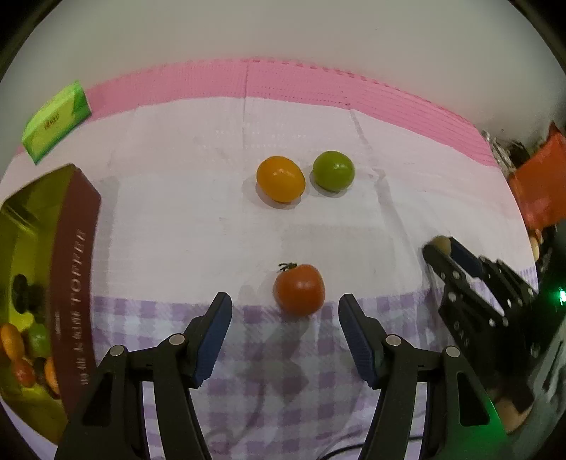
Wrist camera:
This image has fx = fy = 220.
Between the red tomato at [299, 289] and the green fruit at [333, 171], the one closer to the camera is the red tomato.
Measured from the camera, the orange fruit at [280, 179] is 15cm away.
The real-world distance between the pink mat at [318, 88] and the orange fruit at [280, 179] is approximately 21cm.
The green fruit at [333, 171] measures 4cm across.
